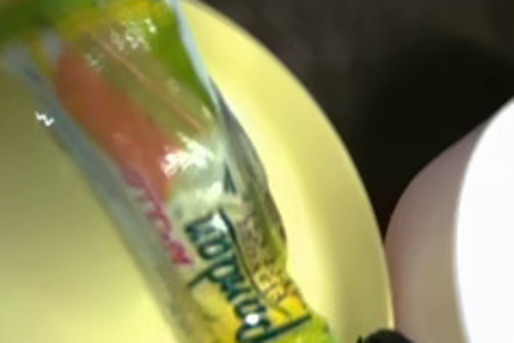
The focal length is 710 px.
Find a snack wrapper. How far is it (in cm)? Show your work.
Pixel: (90, 40)
Endpoints: (119, 230), (253, 150)
Span in the image = sqrt((253 - 119)**2 + (230 - 150)**2) = 156 px
Real span ~ 4.5 cm
Distance = focal length * real span / span in the image = 710 * 4.5 / 156 = 20.5 cm
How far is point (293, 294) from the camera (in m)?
0.19
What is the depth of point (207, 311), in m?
0.19
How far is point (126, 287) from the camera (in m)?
0.19
